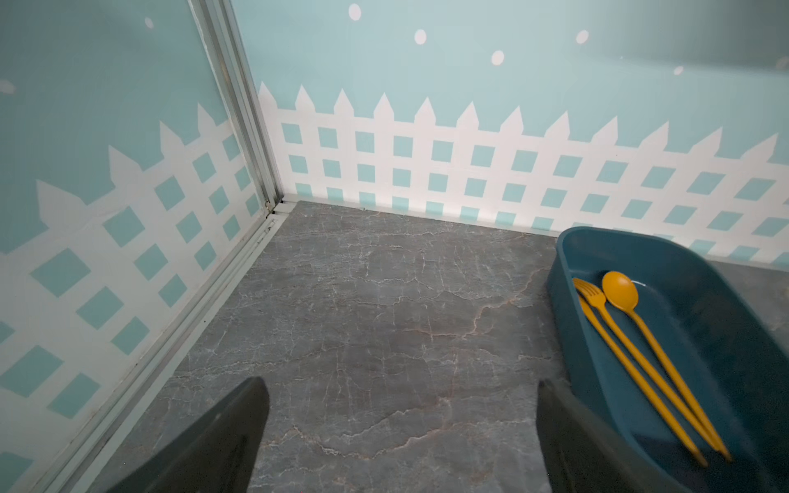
1. By how much, and which way, is the spoon located at (621, 292) off to the side of the gripper?
(a) 26.8 cm right
(b) 26.8 cm left
a
2. Forward gap along the tool axis between gripper tips and the spoon located at (621, 292)?
(a) 63.9 cm
(b) 36.0 cm
(c) 20.2 cm
c
